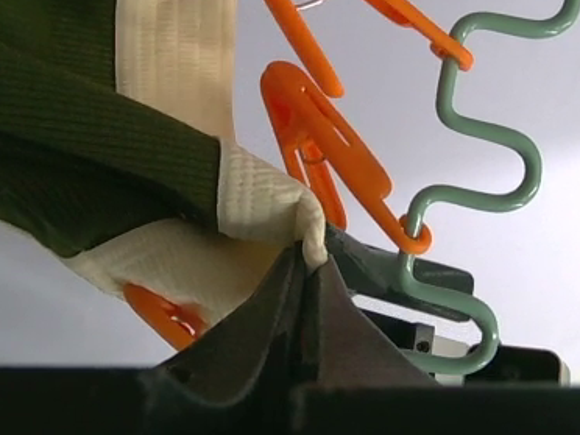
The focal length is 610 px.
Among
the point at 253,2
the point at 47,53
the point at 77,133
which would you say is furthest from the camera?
the point at 253,2

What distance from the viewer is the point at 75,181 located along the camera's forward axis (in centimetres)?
16.0

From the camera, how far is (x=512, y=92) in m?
0.673

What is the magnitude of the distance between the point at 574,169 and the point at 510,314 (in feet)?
0.658

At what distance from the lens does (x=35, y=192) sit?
0.160 metres

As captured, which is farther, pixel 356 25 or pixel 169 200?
pixel 356 25

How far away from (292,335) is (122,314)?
81.4 centimetres

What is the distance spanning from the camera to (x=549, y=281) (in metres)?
0.746

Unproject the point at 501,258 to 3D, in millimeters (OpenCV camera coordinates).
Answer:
(261, 50, 741)

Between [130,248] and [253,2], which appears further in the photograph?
[253,2]

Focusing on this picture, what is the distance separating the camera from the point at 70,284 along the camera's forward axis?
0.856m

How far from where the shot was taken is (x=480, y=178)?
753mm

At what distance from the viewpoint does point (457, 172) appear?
2.469 ft

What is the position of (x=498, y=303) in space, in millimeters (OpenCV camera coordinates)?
(264, 108, 762)

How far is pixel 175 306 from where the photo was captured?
16.6 centimetres

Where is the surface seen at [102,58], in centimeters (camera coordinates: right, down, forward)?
(-5.7, -4.9, 18.7)

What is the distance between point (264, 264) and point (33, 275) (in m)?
0.779

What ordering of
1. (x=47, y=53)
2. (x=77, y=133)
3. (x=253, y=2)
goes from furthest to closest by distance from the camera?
(x=253, y=2) → (x=47, y=53) → (x=77, y=133)

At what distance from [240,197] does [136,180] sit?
2.8 centimetres

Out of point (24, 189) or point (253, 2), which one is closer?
point (24, 189)

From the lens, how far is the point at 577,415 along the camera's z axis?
32 mm

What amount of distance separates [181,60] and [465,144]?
610 mm

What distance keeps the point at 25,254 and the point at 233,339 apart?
83.2 cm
